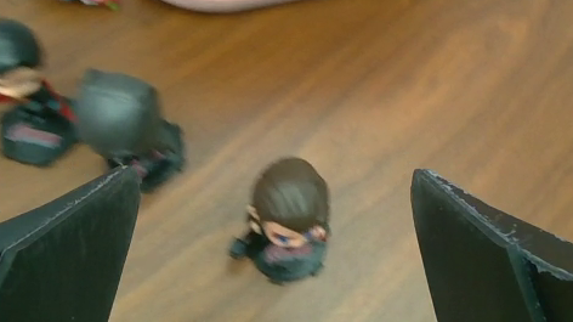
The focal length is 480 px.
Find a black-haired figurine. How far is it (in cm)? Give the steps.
Location: (120, 123)
Edge pixels: (100, 155), (157, 98)
Size in pixels = sqrt((157 - 100)^2 + (155 - 98)^2) = 81 px
True size ≈ 4.4 cm
Distance = focal length * true size / size in pixels = 480 * 4.4 / 81 = 26.1 cm
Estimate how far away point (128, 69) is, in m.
0.364
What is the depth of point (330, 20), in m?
0.415
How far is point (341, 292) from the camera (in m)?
0.313
